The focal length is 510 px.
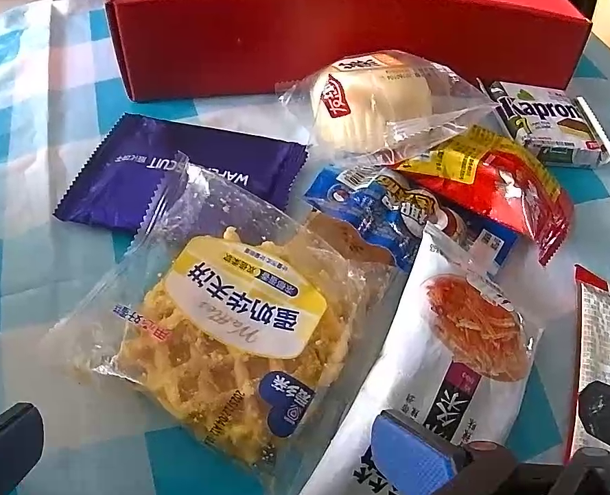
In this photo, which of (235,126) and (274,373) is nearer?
(274,373)

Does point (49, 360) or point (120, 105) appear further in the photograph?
point (120, 105)

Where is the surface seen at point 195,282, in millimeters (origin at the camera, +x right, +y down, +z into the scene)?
(-38, 12, 176)

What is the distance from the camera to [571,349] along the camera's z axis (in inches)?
8.34

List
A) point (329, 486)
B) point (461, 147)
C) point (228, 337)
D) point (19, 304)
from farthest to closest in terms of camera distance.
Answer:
point (461, 147), point (19, 304), point (228, 337), point (329, 486)

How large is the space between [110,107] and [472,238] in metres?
0.21

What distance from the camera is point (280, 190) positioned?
0.755 ft

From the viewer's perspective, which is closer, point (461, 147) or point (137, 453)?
point (137, 453)

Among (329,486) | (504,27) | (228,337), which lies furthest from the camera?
(504,27)

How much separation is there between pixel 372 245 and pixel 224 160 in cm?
8.3

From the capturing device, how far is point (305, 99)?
0.28 metres

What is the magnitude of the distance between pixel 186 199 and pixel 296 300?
0.06m

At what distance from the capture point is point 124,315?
171 millimetres

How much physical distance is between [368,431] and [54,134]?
22.6cm

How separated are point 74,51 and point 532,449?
35.3 centimetres

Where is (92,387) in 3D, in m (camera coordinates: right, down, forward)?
(-0.081, 0.054, 0.181)

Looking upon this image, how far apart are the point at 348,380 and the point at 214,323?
0.182ft

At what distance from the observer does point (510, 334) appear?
7.25 inches

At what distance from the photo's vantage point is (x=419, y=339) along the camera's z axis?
171 mm

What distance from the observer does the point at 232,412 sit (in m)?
0.16

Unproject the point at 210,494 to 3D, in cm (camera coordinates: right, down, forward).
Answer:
(-3.1, 8.8, 16.5)

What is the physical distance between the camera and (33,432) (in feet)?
0.38

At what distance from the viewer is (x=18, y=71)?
0.964ft
